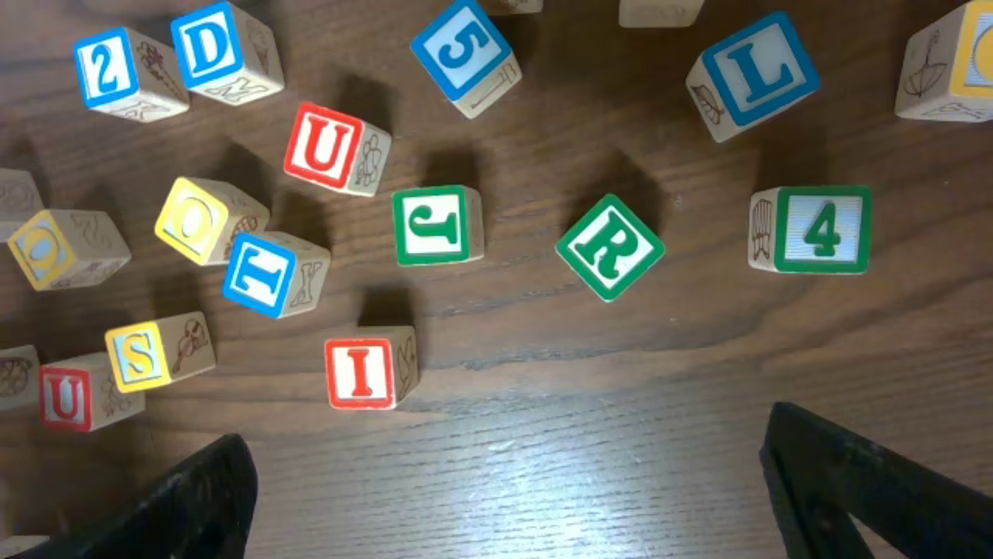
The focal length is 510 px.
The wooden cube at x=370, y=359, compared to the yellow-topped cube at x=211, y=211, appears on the right side in the image.
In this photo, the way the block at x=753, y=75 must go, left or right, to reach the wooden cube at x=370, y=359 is left.
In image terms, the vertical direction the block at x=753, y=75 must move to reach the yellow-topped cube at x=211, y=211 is down.
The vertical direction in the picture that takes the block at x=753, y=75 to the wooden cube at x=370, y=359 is down.
